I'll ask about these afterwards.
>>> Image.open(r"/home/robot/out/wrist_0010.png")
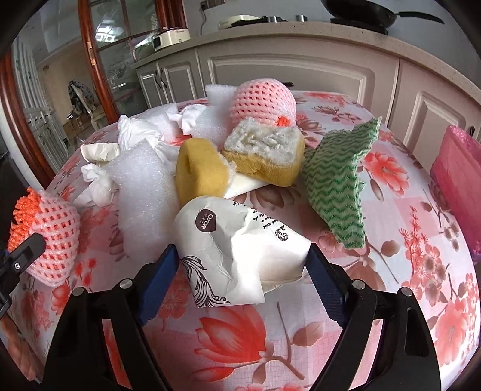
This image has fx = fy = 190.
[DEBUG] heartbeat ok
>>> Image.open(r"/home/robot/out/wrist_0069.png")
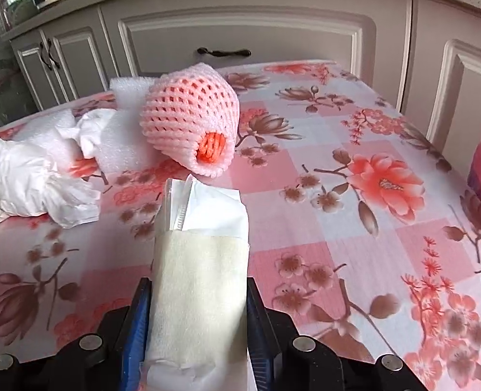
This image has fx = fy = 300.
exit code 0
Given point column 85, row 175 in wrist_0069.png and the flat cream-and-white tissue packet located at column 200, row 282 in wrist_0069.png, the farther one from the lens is point column 85, row 175 in wrist_0069.png.
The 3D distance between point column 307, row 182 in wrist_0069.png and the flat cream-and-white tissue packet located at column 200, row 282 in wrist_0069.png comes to 15.8 cm.
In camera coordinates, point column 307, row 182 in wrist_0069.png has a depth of 24.0 cm.
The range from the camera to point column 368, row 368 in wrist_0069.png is 7.1 cm.
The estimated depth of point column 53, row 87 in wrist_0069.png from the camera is 98.3 cm.
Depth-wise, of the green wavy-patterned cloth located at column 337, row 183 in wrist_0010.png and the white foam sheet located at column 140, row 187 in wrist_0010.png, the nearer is the green wavy-patterned cloth.
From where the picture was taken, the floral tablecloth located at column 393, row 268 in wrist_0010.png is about 10.7 cm away.
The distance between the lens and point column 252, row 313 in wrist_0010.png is 10.7 cm.
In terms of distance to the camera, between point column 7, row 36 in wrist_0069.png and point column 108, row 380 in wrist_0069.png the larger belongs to point column 7, row 36 in wrist_0069.png.
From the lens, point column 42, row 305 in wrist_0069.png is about 16.3 cm away.
